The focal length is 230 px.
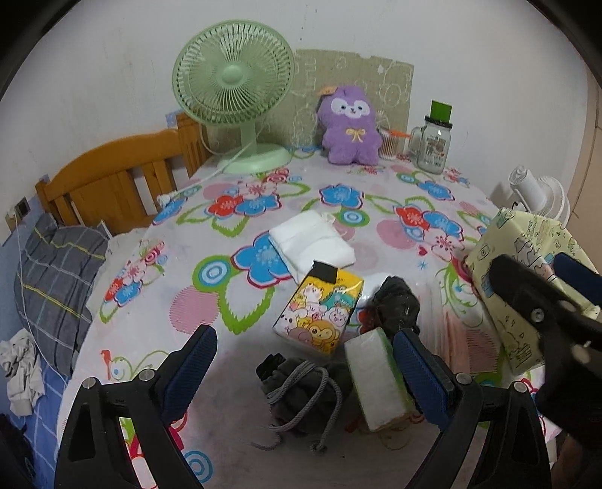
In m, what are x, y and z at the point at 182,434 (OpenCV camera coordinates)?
(-0.093, 0.132, 0.124)

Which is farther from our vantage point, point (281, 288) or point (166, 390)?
point (281, 288)

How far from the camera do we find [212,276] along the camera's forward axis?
24.4 centimetres

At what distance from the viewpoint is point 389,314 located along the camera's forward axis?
0.156 meters

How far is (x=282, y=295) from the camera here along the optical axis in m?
0.226

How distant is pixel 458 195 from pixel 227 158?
1.697 feet

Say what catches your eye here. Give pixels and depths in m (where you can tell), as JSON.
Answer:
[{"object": "glass jar", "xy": [433, 143]}, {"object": "dark grey drawstring pouch", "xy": [305, 388], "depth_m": 0.130}, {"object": "green fan", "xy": [233, 98], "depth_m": 0.305}, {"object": "folded white cloth", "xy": [312, 241], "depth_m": 0.245}, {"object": "purple plush", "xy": [350, 124], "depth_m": 0.433}, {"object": "yellow cartoon tissue pack", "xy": [320, 316], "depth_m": 0.176}]

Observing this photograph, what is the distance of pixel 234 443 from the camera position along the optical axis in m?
0.125

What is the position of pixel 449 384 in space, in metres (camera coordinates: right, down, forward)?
(0.052, 0.043, 0.062)

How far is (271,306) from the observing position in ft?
0.709

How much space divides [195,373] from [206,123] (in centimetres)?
42.1

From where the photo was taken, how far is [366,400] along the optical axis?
0.097m

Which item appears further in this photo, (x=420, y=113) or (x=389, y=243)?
(x=420, y=113)

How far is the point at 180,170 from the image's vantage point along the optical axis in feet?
1.940

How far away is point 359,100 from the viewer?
43.8 centimetres

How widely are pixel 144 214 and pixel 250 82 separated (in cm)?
61.7

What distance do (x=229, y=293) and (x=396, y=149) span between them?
529mm

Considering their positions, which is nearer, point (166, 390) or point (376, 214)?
point (166, 390)
